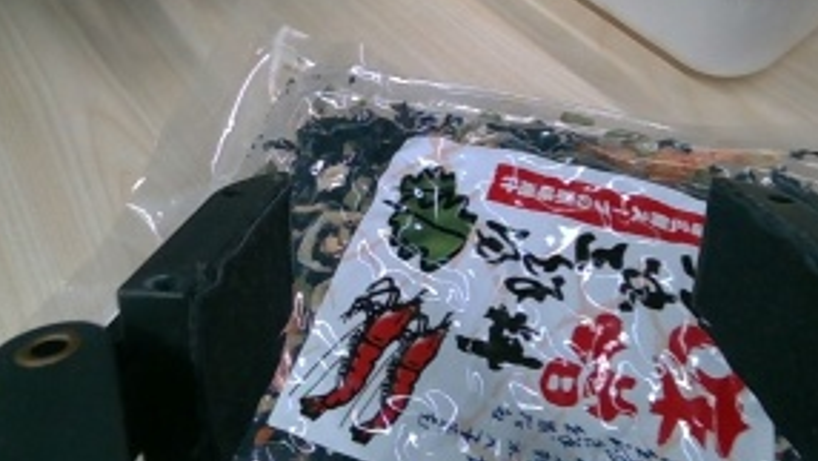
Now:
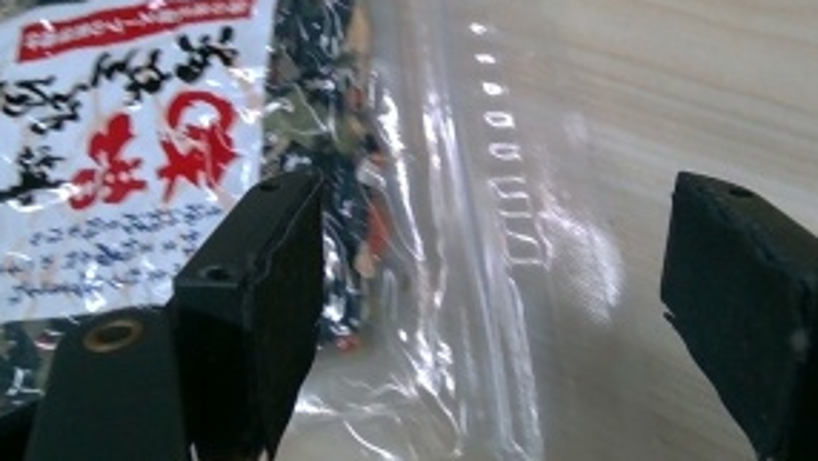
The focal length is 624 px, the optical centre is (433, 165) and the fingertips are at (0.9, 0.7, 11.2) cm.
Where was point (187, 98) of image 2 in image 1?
[696, 336]
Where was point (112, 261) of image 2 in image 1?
out of view
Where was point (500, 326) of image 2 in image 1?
out of view
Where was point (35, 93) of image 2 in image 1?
[506, 241]
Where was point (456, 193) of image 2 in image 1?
out of view
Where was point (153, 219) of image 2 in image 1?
[642, 457]
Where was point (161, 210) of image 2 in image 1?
[654, 452]
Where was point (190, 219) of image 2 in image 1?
out of view
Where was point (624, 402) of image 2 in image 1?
out of view
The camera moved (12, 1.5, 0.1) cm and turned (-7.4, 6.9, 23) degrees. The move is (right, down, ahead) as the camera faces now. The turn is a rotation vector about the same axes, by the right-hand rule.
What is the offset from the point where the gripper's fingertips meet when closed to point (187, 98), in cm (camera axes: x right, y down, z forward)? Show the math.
Match in image 1: (696, 336)
Lens distortion: small
Without the rotation = (696, 336) rotated by (7.4, -6.9, -23) degrees = (637, 154)
Disparity in x = 637 - 187 = 450 px
Pixels from centre = 637 - 433 = 204 px
Depth = (focal length · move right - pixels from centre · move ahead) / disparity = (624 · 12 - 204 · 0.1) / 450 = (7488 - 20.4) / 450 = 7467.6 / 450 = 16.6 cm
Right of the camera = (x - centre x) · depth / focal length = (187 - 433) · 16.6 / 624 = -6.5 cm
Down from the camera = (y - centre y) · depth / focal length = (98 - 165) · 16.6 / 624 = -1.8 cm
Offset = (right, down, depth) - fingertips = (-6.5, -1.8, 16.6) - (0.9, 0.7, 11.2) = (-7.4, -2.5, 5.4) cm
Between the fingers? no
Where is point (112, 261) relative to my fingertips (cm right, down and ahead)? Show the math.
Match in image 1: out of view, so can't triangulate
Estimated depth ≈ 15.3 cm
Right of the camera = (x - centre x) · depth / focal length = (112 - 433) · 15.3 / 624 = -7.9 cm
Down from the camera = (y - centre y) · depth / focal length = (261 - 165) · 15.3 / 624 = 2.4 cm
Offset = (right, down, depth) - fingertips = (-7.9, 2.4, 15.3) - (0.9, 0.7, 11.2) = (-8.8, 1.7, 4.1) cm
Between the fingers? no
